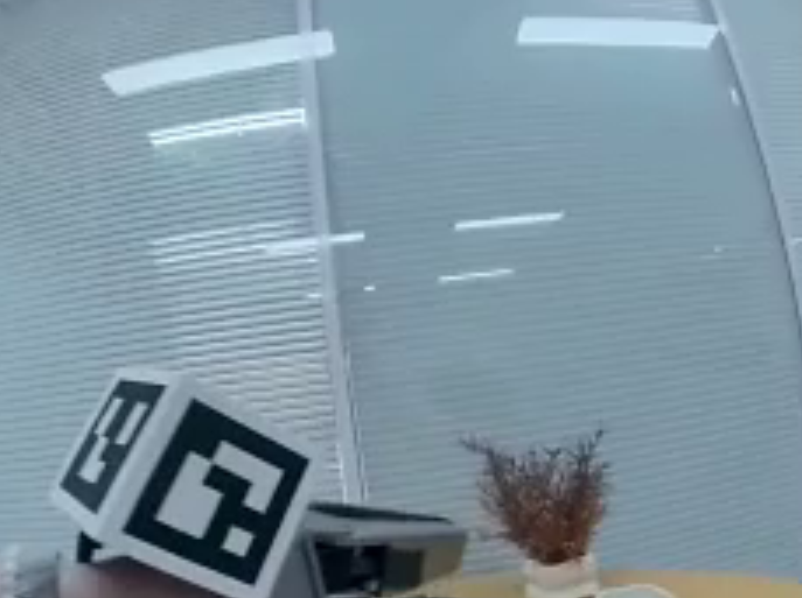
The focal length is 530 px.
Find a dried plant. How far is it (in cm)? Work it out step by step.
Pixel: (548, 494)
Endpoints: (481, 502), (607, 495)
Size in the image = √((607 - 481)² + (502 - 495)²) = 126 px
Real size ≈ 17.8 cm
Depth = focal length · real size / size in the image = 530 · 17.8 / 126 = 74.9 cm
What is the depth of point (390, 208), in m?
1.073
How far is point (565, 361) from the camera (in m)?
1.063
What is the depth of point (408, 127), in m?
1.093
